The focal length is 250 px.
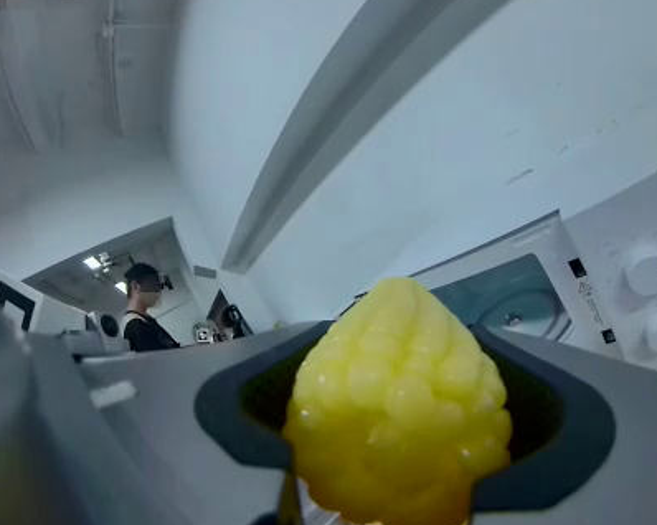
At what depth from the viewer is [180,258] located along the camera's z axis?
4.433m

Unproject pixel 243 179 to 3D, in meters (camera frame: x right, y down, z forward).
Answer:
(-0.413, -0.375, 1.158)

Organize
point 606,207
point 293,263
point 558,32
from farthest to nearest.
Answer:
1. point 293,263
2. point 558,32
3. point 606,207

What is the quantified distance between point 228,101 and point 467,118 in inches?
40.63

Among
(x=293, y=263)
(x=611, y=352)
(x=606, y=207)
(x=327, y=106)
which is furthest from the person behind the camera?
(x=293, y=263)

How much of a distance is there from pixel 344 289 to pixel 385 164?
688 millimetres

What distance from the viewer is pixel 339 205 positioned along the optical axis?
97.4 centimetres

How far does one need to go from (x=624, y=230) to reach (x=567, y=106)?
0.416 metres

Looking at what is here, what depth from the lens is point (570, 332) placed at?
25.3cm

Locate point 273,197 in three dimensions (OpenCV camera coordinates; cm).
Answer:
(-30.9, -34.4, 136.1)

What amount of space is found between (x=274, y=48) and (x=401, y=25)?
40.8cm

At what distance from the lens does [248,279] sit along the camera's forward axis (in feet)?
8.034

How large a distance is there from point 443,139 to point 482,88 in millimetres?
165

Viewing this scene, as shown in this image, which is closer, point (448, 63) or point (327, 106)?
point (448, 63)

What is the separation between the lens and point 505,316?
40.2 cm

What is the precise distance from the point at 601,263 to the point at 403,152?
24.05 inches

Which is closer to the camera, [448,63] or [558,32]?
[558,32]

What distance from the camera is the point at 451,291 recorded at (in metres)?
0.552

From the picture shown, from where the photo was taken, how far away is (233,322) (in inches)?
96.84

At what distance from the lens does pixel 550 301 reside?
0.327 metres

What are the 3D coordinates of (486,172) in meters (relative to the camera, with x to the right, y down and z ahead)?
(0.372, -0.209, 0.487)

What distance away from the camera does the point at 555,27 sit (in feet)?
0.688

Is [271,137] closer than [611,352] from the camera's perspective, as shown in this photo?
No
